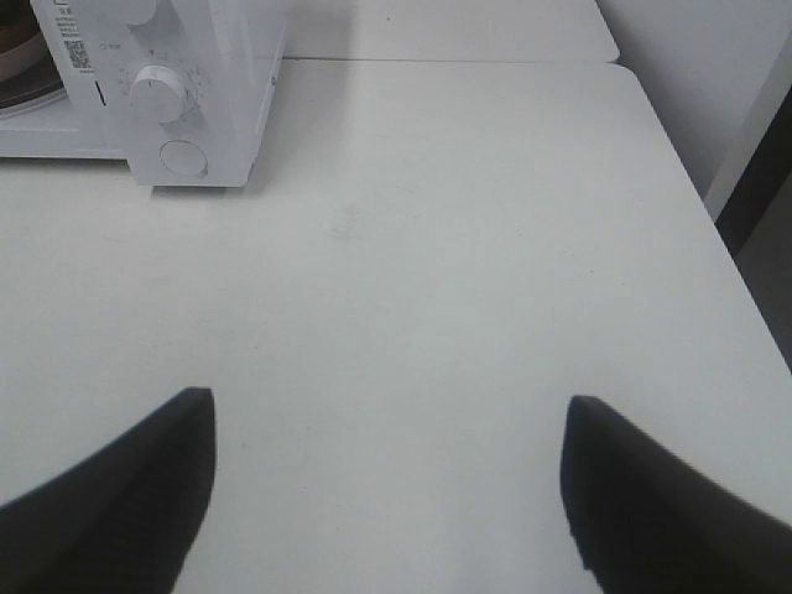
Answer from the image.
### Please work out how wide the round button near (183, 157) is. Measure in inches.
1.4 inches

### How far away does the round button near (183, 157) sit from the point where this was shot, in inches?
19.6 inches

